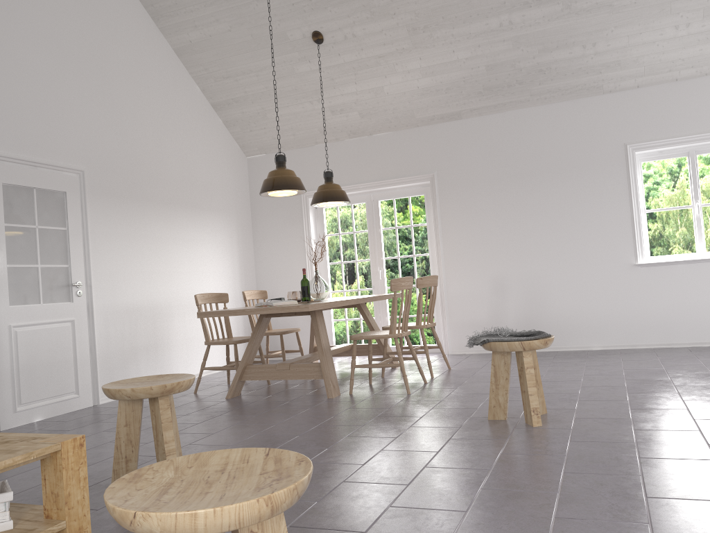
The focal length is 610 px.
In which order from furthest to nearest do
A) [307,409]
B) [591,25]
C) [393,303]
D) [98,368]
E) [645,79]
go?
[645,79] → [591,25] → [98,368] → [393,303] → [307,409]

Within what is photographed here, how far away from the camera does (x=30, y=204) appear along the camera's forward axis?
494cm

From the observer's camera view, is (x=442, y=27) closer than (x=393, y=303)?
No

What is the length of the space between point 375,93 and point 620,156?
2676mm

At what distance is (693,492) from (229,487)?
1.85 metres

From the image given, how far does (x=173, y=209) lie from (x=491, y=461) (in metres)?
4.76

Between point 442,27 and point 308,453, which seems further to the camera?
point 442,27

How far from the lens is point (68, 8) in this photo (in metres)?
5.45

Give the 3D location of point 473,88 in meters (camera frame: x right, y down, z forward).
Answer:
(1.27, -1.90, 6.57)

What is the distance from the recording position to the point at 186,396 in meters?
5.45

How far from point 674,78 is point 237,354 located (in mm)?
5015

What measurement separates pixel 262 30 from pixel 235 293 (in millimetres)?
3033

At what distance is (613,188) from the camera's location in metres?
6.35

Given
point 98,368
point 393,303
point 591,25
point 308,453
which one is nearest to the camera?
point 308,453

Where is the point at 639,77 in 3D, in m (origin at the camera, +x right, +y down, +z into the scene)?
(2.85, -1.89, 6.15)

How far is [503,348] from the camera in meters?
3.47

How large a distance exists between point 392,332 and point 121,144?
3231 millimetres

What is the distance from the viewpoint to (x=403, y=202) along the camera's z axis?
7430 mm

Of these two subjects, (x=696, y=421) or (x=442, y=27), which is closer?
(x=696, y=421)

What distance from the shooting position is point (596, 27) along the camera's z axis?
19.0ft

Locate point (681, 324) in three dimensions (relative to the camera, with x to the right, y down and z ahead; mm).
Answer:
(3244, 576, 6114)

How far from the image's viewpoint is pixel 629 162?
20.7 ft

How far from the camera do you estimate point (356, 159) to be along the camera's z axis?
7429mm
